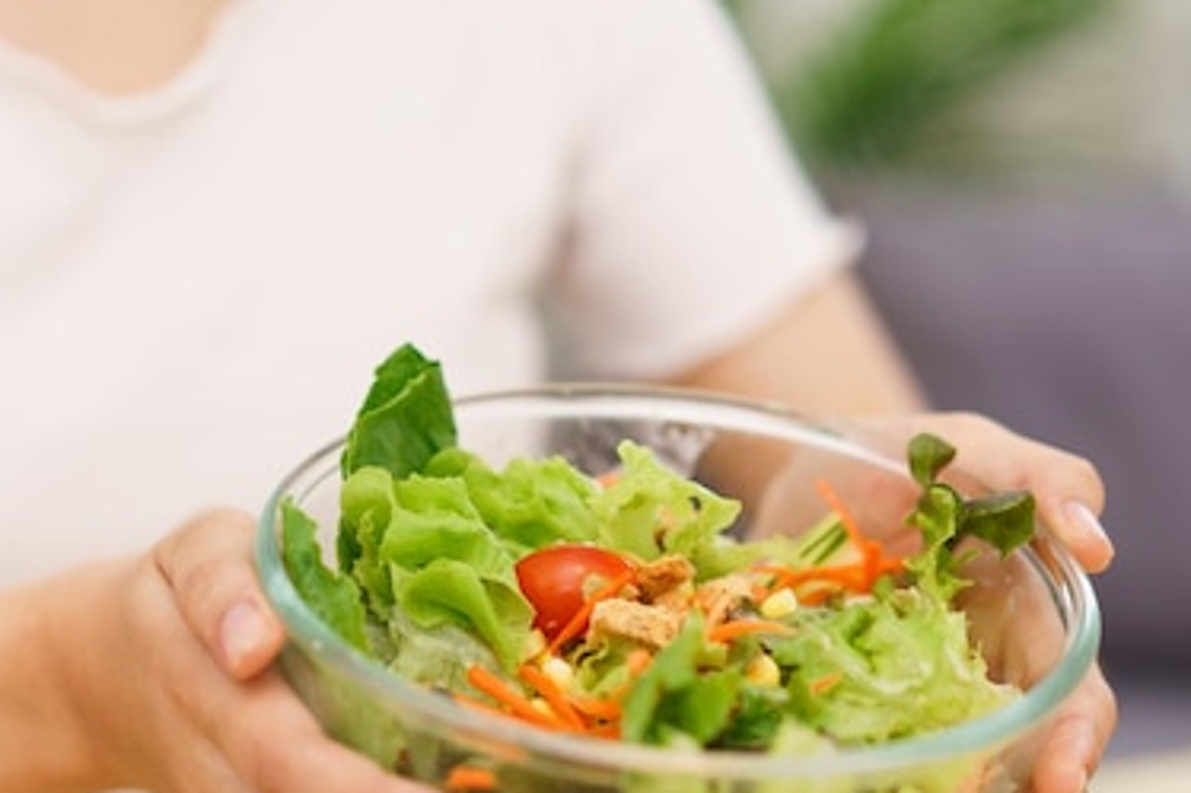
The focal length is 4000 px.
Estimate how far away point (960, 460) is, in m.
1.04
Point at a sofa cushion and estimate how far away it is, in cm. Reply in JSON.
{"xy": [1176, 406], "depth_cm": 215.3}
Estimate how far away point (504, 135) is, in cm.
132.4
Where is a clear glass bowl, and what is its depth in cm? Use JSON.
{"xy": [698, 788], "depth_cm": 87.2}
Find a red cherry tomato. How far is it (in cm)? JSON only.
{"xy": [568, 581], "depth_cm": 96.7}
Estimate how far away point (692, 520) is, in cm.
101.4
